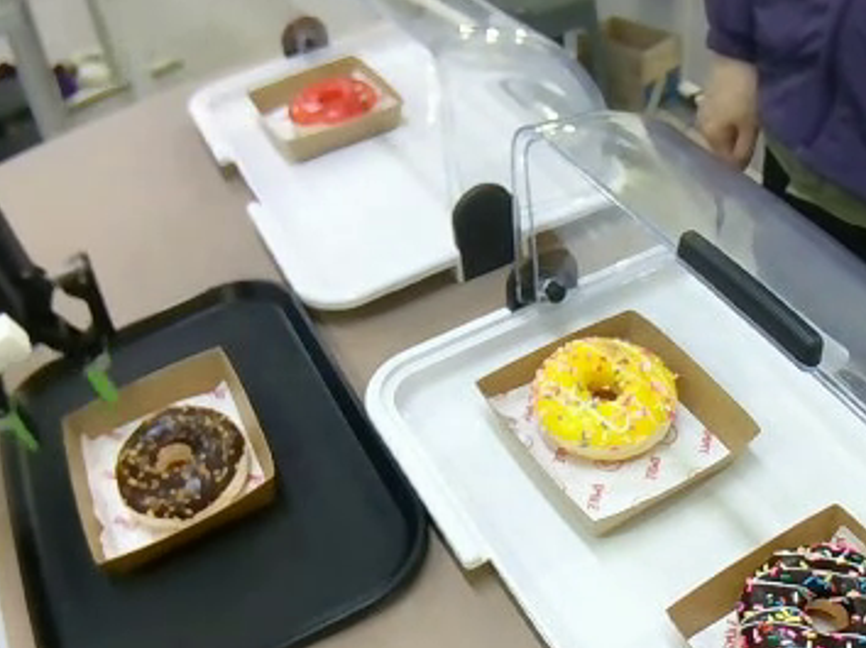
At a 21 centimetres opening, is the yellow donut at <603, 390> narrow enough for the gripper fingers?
yes
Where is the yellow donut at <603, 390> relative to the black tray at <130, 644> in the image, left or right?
right
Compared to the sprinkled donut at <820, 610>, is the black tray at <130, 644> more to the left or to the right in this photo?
left
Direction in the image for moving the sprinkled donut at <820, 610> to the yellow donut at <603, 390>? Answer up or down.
up
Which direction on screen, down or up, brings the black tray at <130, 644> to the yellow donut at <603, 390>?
up
